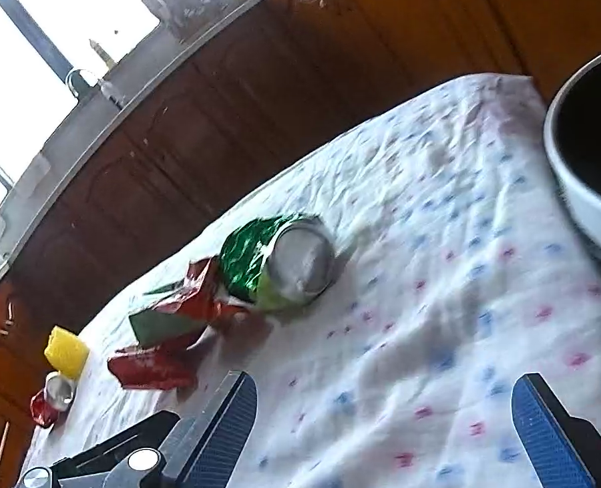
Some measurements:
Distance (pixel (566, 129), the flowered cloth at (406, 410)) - 16.2 centimetres
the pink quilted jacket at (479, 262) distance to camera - not in view
